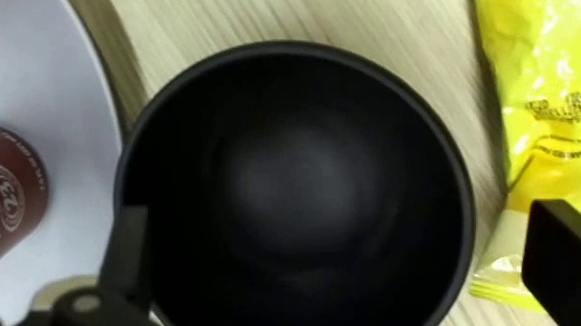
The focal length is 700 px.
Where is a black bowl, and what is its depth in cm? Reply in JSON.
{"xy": [292, 168], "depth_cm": 28.1}
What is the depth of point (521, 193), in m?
0.26
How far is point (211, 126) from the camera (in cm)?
27.2
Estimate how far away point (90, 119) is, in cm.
30.0
